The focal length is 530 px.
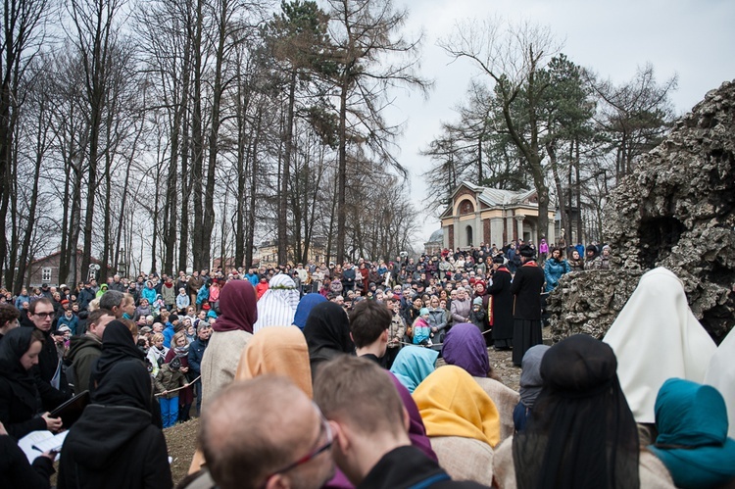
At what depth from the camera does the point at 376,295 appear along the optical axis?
13.6 meters

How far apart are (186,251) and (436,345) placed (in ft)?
46.0

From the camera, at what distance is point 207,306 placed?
15781mm

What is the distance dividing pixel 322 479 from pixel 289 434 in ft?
0.51

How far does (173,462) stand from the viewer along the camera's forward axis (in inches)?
224

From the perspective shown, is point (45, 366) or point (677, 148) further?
point (677, 148)

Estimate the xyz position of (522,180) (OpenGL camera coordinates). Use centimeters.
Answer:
(1360, 558, -4659)

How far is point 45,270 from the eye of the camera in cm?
5425

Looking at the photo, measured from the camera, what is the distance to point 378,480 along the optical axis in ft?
4.64

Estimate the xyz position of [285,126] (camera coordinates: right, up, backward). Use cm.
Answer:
(-348, 501, -2266)

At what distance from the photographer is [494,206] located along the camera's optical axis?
4372 centimetres

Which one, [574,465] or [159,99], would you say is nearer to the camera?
[574,465]

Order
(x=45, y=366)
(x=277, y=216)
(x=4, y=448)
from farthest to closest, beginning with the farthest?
(x=277, y=216)
(x=45, y=366)
(x=4, y=448)

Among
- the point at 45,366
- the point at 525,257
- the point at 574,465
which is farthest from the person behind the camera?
the point at 525,257

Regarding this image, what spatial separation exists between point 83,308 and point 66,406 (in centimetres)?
1404

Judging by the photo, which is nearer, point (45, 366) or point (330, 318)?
point (330, 318)

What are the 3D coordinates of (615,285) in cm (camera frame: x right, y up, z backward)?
(300, -50, -643)

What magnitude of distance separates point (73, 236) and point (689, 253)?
22149 millimetres

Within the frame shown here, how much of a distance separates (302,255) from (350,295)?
81.0 feet

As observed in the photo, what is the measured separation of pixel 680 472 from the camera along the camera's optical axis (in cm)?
227

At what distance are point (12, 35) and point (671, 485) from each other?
21.2 meters

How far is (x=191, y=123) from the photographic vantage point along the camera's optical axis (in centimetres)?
1883

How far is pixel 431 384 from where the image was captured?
286cm
